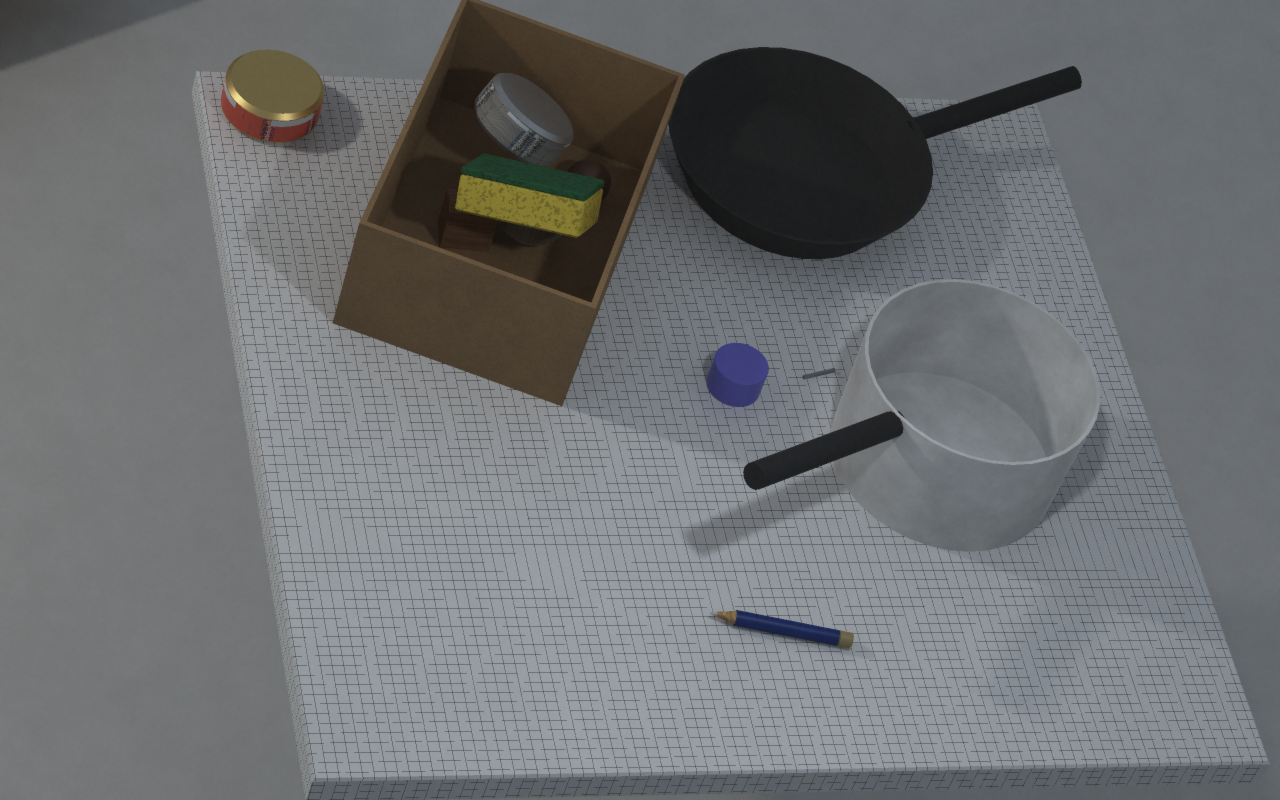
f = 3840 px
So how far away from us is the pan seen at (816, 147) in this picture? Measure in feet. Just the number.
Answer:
11.2
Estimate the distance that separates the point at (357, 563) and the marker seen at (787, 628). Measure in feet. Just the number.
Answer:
1.1
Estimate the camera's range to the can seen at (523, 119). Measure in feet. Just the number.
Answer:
10.5
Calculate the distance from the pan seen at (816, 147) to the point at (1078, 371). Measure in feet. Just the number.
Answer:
1.2
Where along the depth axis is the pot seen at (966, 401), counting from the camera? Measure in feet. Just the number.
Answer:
10.7
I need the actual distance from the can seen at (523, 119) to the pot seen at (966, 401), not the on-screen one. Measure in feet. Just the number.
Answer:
1.5
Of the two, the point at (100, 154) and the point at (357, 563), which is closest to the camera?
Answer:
point at (357, 563)
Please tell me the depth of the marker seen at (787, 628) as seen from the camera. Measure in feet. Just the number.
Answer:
9.9
